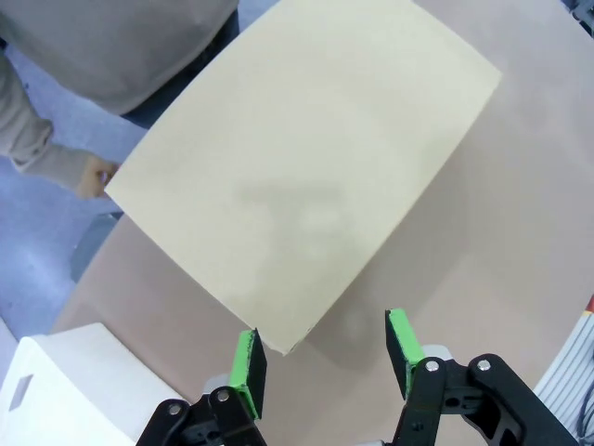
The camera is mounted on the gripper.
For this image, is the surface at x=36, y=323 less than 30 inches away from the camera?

No.

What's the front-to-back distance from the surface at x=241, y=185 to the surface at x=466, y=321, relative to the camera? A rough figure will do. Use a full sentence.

The additional distance from the camera to the surface at x=466, y=321, beyond the surface at x=241, y=185, is 4 inches.

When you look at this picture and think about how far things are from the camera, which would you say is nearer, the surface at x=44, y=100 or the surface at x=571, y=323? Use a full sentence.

In this photo, of the surface at x=44, y=100 and the surface at x=571, y=323, the one closer to the camera is the surface at x=571, y=323.

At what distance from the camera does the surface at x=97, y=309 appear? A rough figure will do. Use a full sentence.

The surface at x=97, y=309 appears at a camera distance of 15 inches.

